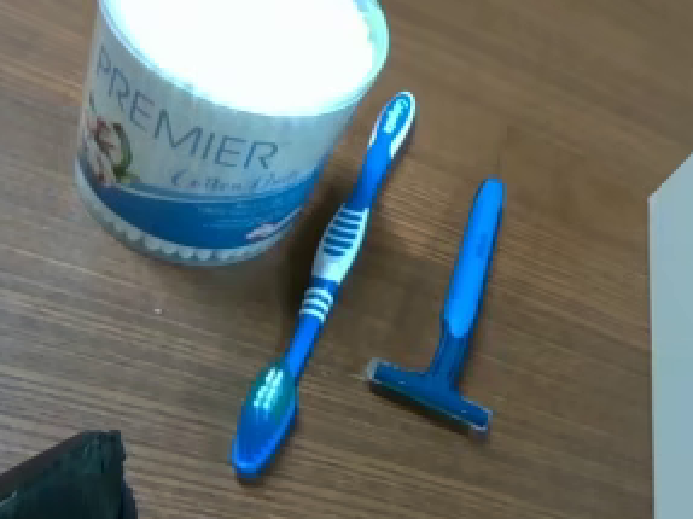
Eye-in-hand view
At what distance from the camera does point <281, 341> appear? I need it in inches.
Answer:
10.3 in.
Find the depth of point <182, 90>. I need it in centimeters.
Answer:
Close to 20.6 cm.
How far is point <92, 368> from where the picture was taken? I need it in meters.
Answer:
It's roughly 0.240 m from the lens.
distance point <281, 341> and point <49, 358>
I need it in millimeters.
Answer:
Best guess: 65 mm.
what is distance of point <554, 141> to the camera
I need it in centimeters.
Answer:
I'd say 37.3 cm.
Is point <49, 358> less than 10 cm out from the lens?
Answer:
no
